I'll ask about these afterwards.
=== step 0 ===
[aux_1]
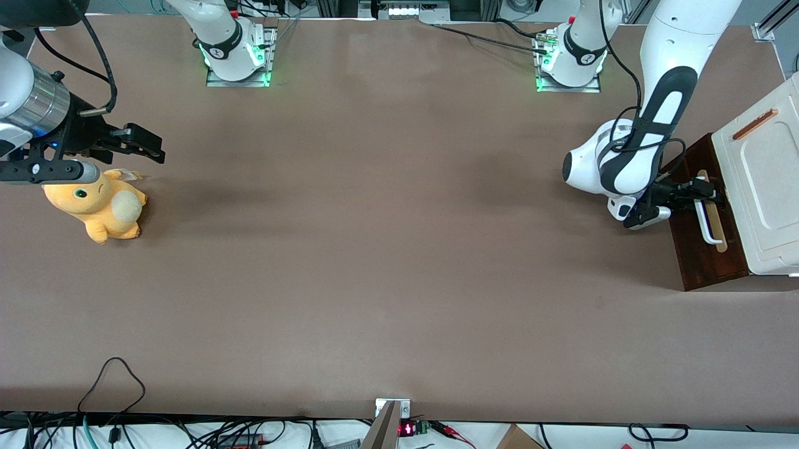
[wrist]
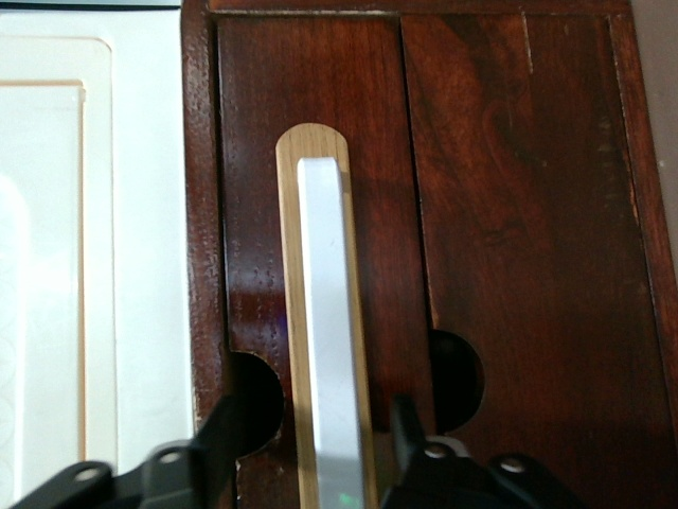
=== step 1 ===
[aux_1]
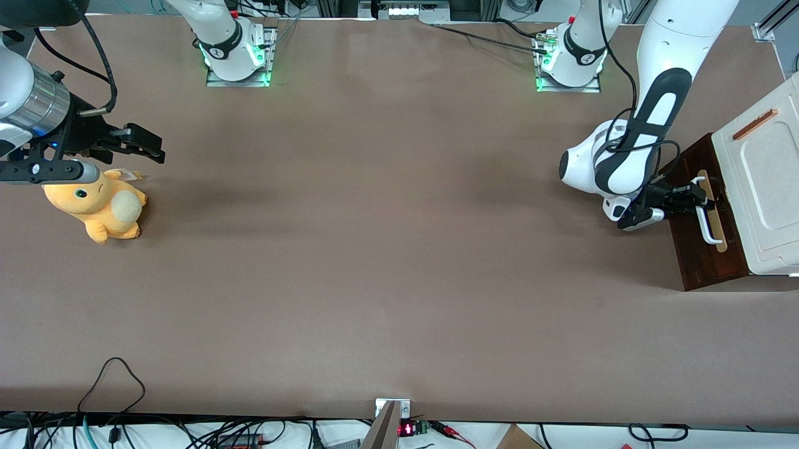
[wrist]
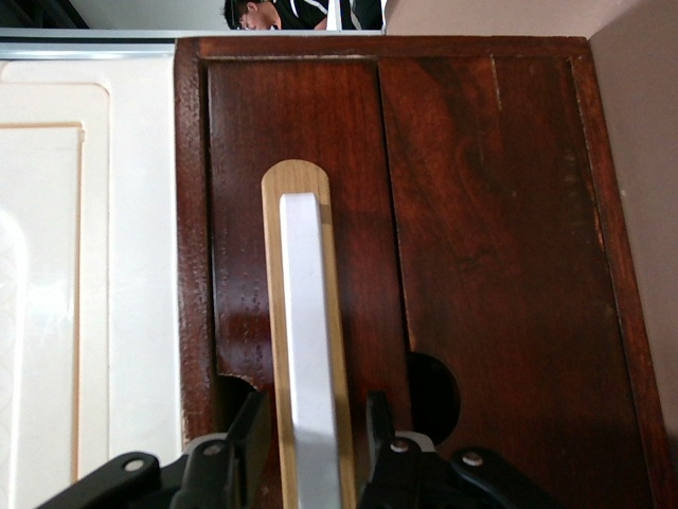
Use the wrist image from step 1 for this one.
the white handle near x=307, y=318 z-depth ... 14.7 cm
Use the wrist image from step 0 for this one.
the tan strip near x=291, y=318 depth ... 15.6 cm
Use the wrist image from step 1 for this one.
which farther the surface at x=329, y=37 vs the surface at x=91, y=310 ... the surface at x=329, y=37
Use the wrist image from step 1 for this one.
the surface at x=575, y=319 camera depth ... 18.2 cm
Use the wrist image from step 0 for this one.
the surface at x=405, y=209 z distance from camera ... 16.8 cm
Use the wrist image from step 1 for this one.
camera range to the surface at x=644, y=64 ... 17.8 cm
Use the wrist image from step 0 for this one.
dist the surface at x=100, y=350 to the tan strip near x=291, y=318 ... 7.3 cm
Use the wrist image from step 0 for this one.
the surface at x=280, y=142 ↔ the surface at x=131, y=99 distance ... 6.2 cm
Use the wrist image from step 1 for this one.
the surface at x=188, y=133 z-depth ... 17.7 cm
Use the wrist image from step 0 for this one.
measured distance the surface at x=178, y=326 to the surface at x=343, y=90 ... 11.6 cm
